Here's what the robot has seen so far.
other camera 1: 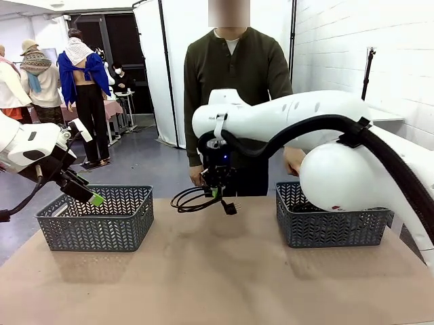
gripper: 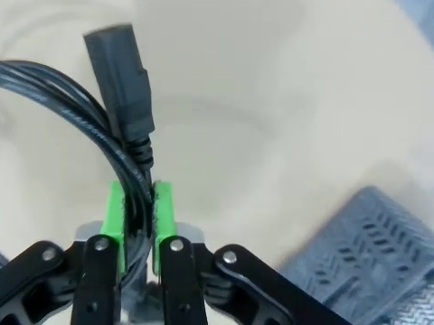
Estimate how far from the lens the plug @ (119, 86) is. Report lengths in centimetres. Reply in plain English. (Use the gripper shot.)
Its depth is about 11.5 cm.
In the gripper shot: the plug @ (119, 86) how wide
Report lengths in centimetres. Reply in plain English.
About 1.7 cm.
